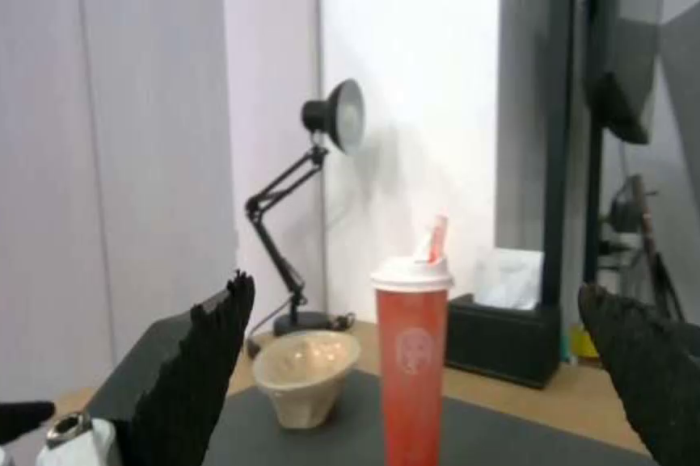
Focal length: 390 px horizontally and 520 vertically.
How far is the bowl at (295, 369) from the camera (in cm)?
58.5
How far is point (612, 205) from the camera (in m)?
2.30
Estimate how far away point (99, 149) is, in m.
1.04
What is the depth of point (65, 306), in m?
1.00
